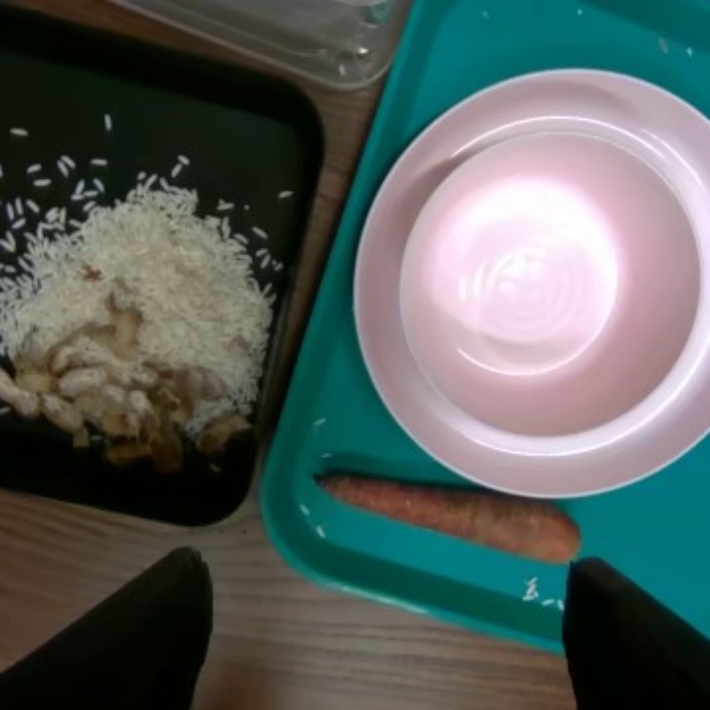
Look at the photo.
How far is the black tray at 0,70 from the fingertips, broken down into sideways, up-down and forward-back?
Left 16.6 centimeters, then up 6.3 centimeters, then forward 22.6 centimeters
How far are the tips of the gripper jaws from the carrot at 517,525?
21.0 centimeters
Would you say the pink-white plate at 582,373 is left or right of the gripper?
Right
